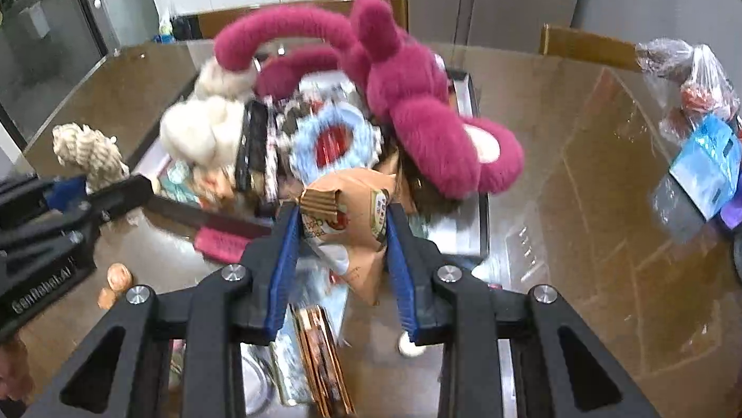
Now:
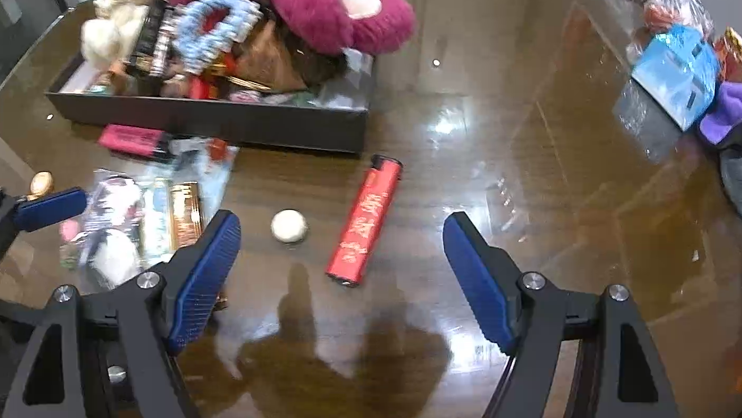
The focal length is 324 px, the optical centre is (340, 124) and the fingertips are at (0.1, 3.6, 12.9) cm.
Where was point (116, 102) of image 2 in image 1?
[223, 219]
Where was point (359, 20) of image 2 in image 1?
[482, 165]
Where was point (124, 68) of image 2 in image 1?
[233, 186]
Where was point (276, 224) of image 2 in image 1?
[402, 342]
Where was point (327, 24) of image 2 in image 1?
[463, 180]
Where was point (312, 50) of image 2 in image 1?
[439, 193]
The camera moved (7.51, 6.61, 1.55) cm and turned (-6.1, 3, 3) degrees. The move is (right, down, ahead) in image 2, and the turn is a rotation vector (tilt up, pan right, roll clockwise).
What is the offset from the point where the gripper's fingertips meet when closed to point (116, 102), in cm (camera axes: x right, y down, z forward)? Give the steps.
Same point in image 1: (223, 219)
Lens distortion: too large to triangulate
Estimated depth ≈ 20.5 cm
Right of the camera ≈ -17.1 cm
Down from the camera ≈ -1.7 cm
From the fingertips = (right, down, depth) − fingertips = (-17.1, -1.7, 20.5) − (0.1, 3.6, 12.9) = (-17.2, -5.3, 7.6) cm
Between the fingers? no
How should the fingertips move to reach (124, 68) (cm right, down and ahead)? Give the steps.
Same point in image 1: (233, 186)
Lens distortion: too large to triangulate
Estimated depth ≈ 19.8 cm
Right of the camera ≈ -15.9 cm
Down from the camera ≈ -4.1 cm
From the fingertips = (right, down, depth) − fingertips = (-15.9, -4.1, 19.8) − (0.1, 3.6, 12.9) = (-16.0, -7.7, 6.9) cm
Between the fingers? no
